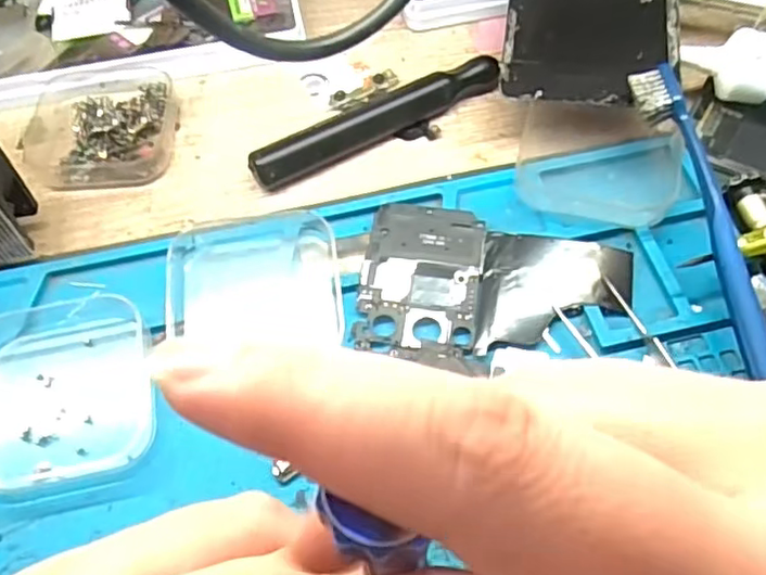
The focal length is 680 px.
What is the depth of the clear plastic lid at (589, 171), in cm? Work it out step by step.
Endpoints: (516, 164), (682, 164)
Real size ≈ 7.0 cm
Size in pixels = 682 − 516 = 166 px
Distance = focal length × real size / size in pixels = 680 × 7.0 / 166 = 28.7 cm
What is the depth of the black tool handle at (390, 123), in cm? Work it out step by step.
Endpoints: (255, 179), (499, 73)
Real size ≈ 12.1 cm
Size in pixels = √((499 − 255)² + (179 − 73)²) = 266 px
Distance = focal length × real size / size in pixels = 680 × 12.1 / 266 = 30.9 cm
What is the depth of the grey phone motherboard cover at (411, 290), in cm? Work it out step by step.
Endpoints: (418, 205), (418, 363)
Real size ≈ 6.0 cm
Size in pixels = 363 − 205 = 158 px
Distance = focal length × real size / size in pixels = 680 × 6.0 / 158 = 25.8 cm
